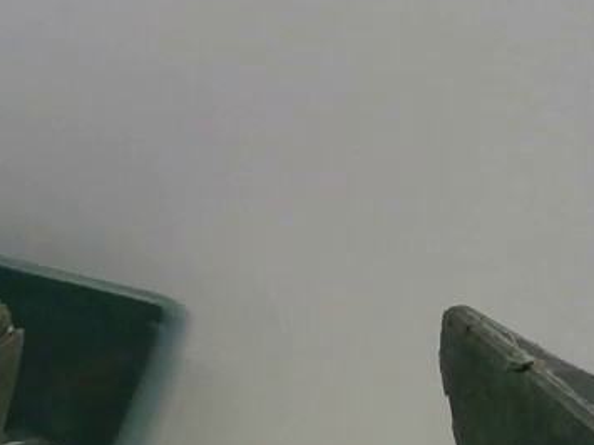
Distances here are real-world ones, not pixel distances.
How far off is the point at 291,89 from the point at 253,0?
0.058 m

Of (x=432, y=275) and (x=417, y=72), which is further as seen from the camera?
(x=432, y=275)

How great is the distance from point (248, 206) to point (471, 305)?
0.545 ft

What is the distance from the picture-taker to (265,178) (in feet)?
1.567

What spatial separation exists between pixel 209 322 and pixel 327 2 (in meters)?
0.244

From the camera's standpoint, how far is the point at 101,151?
482 mm

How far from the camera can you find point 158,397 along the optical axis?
0.399 meters

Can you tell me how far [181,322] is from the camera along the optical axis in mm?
456

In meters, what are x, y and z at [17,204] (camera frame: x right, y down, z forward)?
(-0.201, -0.013, 0.509)

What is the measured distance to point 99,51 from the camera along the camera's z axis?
1.478 ft

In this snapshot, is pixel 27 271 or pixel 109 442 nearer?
pixel 27 271

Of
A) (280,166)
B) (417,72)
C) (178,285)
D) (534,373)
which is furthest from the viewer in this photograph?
(178,285)

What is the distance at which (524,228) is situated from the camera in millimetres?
472

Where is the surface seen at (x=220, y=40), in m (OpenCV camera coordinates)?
(-0.047, -0.110, 0.440)

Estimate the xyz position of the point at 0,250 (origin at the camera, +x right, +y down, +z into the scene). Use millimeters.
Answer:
(-222, 21, 527)

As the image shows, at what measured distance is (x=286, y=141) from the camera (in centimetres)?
46.4

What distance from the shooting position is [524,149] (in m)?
0.449

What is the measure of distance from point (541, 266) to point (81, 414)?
12.95 inches

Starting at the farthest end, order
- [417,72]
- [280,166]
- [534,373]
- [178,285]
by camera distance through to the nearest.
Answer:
[178,285] > [280,166] > [417,72] > [534,373]

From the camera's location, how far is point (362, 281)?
504 mm

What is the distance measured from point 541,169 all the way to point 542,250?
0.056m

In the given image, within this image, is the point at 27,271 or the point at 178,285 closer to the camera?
the point at 27,271

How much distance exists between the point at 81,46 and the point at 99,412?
0.813 feet
